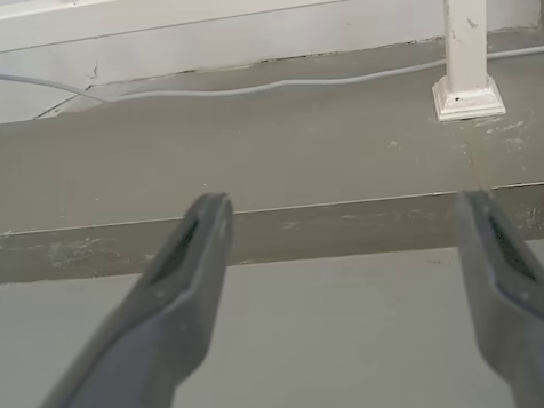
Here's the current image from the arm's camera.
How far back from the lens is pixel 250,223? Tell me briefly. Pixel 250,223 sits 56.3 centimetres from the camera.
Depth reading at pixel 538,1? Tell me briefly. Pixel 538,1 appears at a camera distance of 74.2 centimetres.
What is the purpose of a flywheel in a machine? A flywheel stores rotational energy and helps keep the machine's speed steady.
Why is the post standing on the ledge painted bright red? It is white, not red.
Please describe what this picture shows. Two dark gripper fingers are held open before a grey ledge, on which a pale cable runs along a white wall and behind a white post.
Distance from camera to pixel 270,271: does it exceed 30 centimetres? yes
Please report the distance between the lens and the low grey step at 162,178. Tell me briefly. The estimated depth of the low grey step at 162,178 from the camera is 63.4 centimetres.
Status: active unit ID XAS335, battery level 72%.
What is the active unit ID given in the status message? XAS335
